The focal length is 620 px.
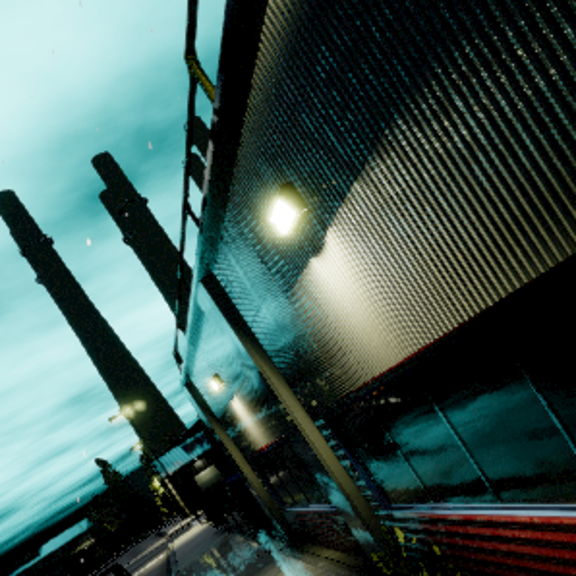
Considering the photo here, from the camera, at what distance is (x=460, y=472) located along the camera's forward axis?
547 centimetres

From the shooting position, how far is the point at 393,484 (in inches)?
289

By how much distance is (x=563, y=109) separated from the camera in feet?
8.38

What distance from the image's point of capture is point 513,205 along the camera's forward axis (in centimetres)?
308

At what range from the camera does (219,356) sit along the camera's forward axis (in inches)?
464

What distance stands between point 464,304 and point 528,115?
57.1 inches

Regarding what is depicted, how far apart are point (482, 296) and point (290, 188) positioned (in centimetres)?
215

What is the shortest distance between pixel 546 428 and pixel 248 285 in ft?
15.1

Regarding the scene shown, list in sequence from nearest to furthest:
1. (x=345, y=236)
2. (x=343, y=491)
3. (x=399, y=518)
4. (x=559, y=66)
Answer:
(x=559, y=66) < (x=345, y=236) < (x=399, y=518) < (x=343, y=491)

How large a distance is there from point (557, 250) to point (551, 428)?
1539 mm

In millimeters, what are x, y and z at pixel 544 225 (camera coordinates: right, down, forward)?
(1278, -315, 2944)

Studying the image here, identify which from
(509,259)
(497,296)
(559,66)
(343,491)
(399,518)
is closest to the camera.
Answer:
(559,66)

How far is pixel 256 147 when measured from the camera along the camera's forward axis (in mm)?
5604

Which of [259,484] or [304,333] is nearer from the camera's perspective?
[304,333]

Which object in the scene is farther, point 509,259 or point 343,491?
point 343,491

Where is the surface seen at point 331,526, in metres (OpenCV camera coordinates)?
(0.83, 4.50, 11.27)

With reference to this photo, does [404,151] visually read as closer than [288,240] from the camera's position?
Yes

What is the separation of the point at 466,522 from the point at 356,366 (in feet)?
6.19

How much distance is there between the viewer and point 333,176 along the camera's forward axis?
464 cm

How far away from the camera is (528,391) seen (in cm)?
391

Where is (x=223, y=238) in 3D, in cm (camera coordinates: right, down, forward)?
(-68, -54, 776)

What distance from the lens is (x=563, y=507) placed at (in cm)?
406

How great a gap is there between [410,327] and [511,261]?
1505 mm
